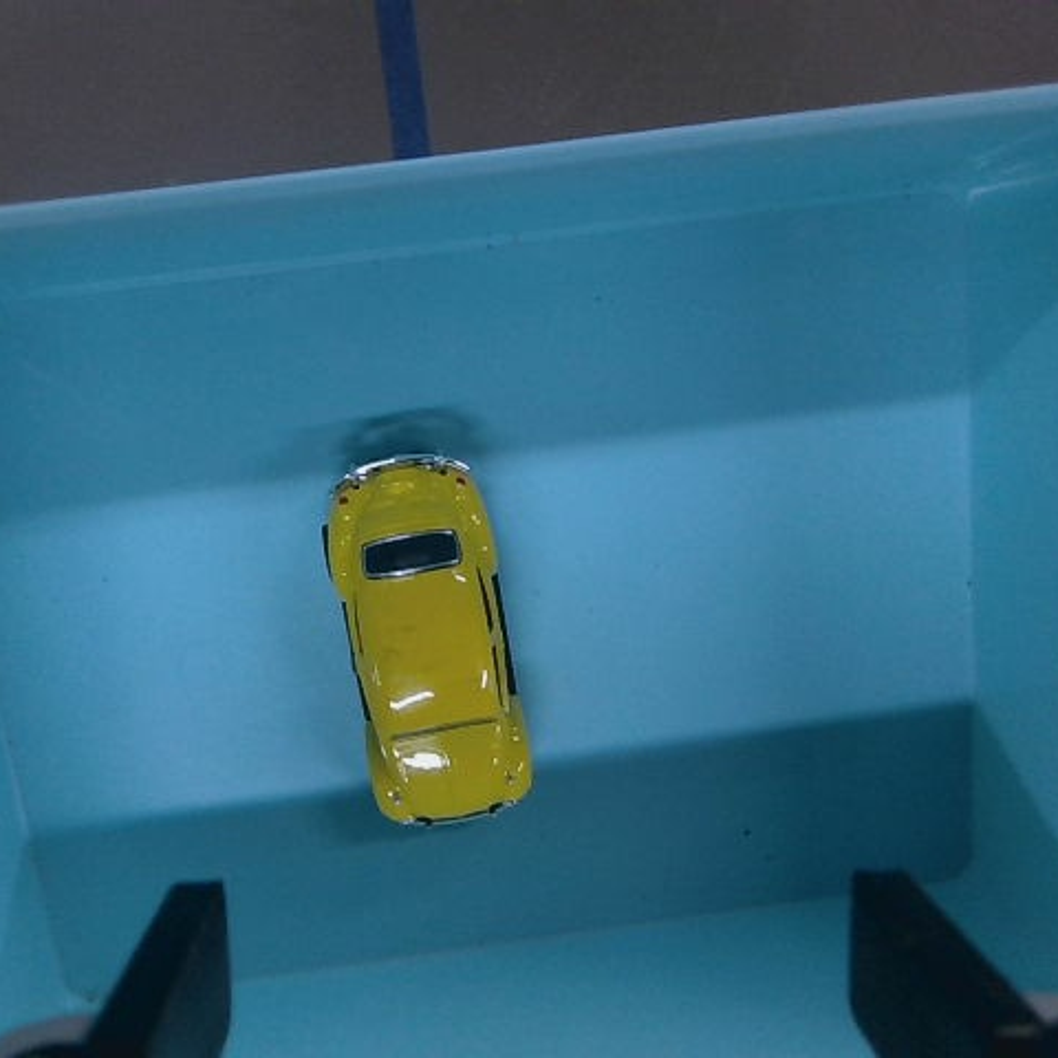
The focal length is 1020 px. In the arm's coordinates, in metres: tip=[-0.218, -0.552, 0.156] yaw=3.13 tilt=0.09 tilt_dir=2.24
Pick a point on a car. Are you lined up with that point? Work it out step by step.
Car: at (411, 545)
Where the gripper would land: (478, 678)
Gap right in the picture ≈ -0.017 m
Gap up in the picture ≈ 0.037 m
Picture right, in the arm's axes = (cos(yaw), sin(yaw)) = (cos(3.13), sin(3.13)) = (-1.000, 0.012)
Picture up, in the arm's axes = (-sin(yaw), cos(yaw)) = (-0.012, -1.000)
Move = gap right · picture right + gap up · picture up = -0.017 · (-1.000, 0.012) + 0.037 · (-0.012, -1.000) = (0.017, -0.037) m
New position = tip + move = (-0.218, -0.552) + (0.017, -0.037) = (-0.201, -0.589) m
Length of the move = √(0.017² + (-0.037)²) = 0.041 m
Lined up (within 0.02 m)? 0.041 ≥ 0.02, so no
